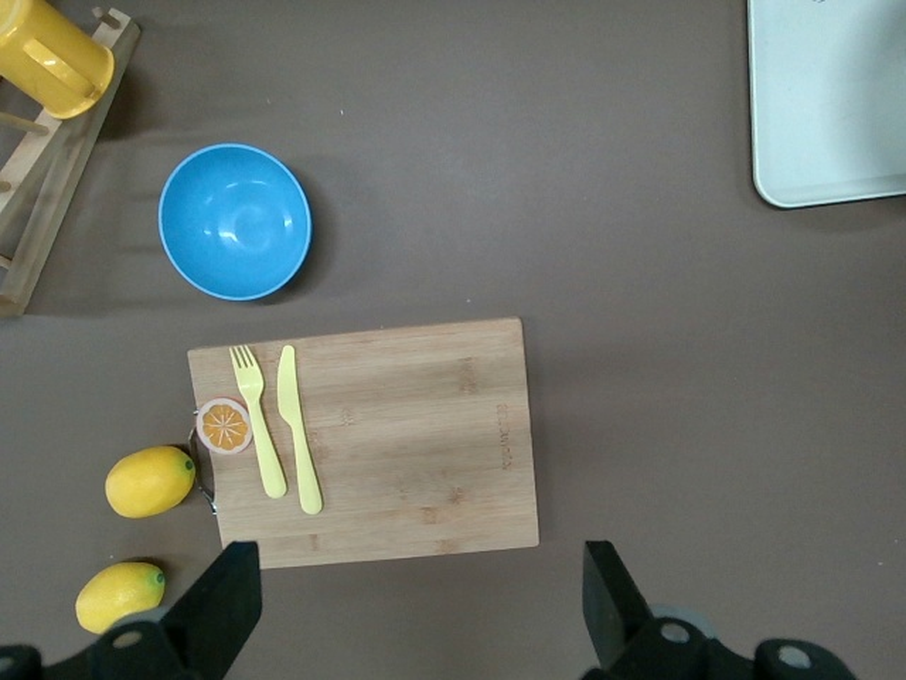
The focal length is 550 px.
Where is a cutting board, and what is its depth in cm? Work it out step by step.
Pixel: (419, 425)
Edge pixels: (211, 459), (529, 431)
Size in pixels = sqrt((529 - 211)**2 + (459 - 431)**2) = 319 px
Actual size ~ 32.3 cm
Depth = focal length * actual size / size in pixels = 550 * 32.3 / 319 = 55.7 cm
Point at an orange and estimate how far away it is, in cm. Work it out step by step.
Pixel: (221, 421)
Edge pixels: (223, 398), (223, 452)
Size in pixels = 452 - 398 = 54 px
Actual size ~ 5.5 cm
Depth = focal length * actual size / size in pixels = 550 * 5.5 / 54 = 56.0 cm
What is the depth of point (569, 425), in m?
0.56
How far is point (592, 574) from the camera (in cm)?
13.8
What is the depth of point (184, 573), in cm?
58.7
